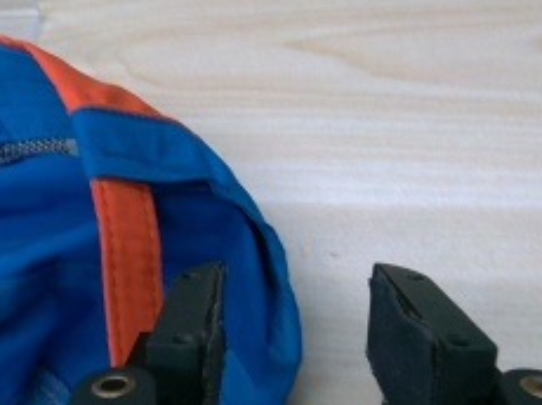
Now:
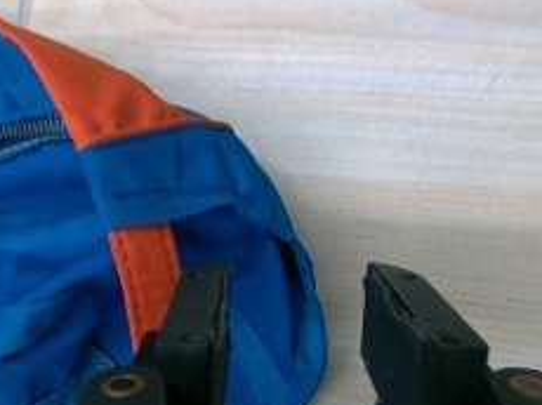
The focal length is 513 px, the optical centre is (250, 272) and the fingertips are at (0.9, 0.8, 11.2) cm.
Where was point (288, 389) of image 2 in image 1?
[262, 400]
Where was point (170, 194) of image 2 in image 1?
[153, 166]
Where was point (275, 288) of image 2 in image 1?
[251, 286]
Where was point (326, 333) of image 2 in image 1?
[302, 340]
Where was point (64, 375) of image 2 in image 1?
[11, 388]
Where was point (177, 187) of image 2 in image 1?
[159, 163]
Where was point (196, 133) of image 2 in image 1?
[178, 129]
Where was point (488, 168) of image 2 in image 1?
[442, 191]
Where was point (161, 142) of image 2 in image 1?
[146, 126]
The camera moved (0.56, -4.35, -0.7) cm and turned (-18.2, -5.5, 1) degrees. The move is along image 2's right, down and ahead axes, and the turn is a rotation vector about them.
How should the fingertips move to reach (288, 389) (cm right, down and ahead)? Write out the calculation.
Match in image 1: (262, 400)
Lens distortion: small
Corrected for the turn = (262, 400) rotated by (18.2, 5.5, -1) degrees = (312, 234)
Disparity in y = 234 - 389 = -155 px
Pixels from centre = 234 - 272 = -38 px
Depth = (focal length * move down - pixels from centre * move ahead) / disparity = (513 * (-4.35) - (-38) * (-0.7)) / (-155) = (-2231.55 - 26.6) / (-155) = -2258.15 / (-155) = 14.6 cm
Right of the camera = (x - centre x) * depth / focal length = (288 - 250) * 14.6 / 513 = 1.1 cm
Down from the camera = (y - centre y) * depth / focal length = (389 - 272) * 14.6 / 513 = 3.3 cm
From the fingertips = (right, down, depth) - fingertips = (1.1, 3.3, 14.6) - (0.9, 0.8, 11.2) = (0.2, 2.5, 3.4) cm
Between the fingers? no
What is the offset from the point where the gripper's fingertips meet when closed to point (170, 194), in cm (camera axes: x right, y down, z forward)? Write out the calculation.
Match in image 1: (153, 166)
Lens distortion: small
Corrected for the turn = (153, 166) rotated by (18.2, 5.5, -1) degrees = (191, -18)
Disparity in y = -18 - 194 = -212 px
Pixels from centre = -18 - 272 = -290 px
Depth = (focal length * move down - pixels from centre * move ahead) / disparity = (513 * (-4.35) - (-290) * (-0.7)) / (-212) = (-2231.55 - 203) / (-212) = -2434.55 / (-212) = 11.5 cm
Right of the camera = (x - centre x) * depth / focal length = (170 - 250) * 11.5 / 513 = -1.8 cm
Down from the camera = (y - centre y) * depth / focal length = (194 - 272) * 11.5 / 513 = -1.7 cm
From the fingertips = (right, down, depth) - fingertips = (-1.8, -1.7, 11.5) - (0.9, 0.8, 11.2) = (-2.7, -2.5, 0.3) cm
Between the fingers? no
